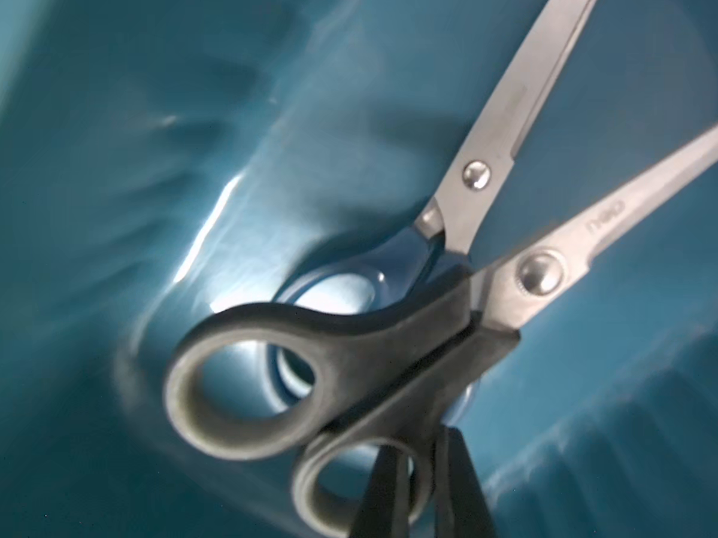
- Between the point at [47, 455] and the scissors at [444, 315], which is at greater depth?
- It would be the point at [47, 455].
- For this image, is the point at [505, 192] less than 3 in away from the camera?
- no
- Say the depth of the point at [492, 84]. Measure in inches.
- Close to 3.8 in.
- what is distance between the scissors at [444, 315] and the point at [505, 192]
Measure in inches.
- Straight line: 1.9 in.
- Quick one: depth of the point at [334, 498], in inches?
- Close to 3.9 in.
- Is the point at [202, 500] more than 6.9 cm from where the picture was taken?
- yes
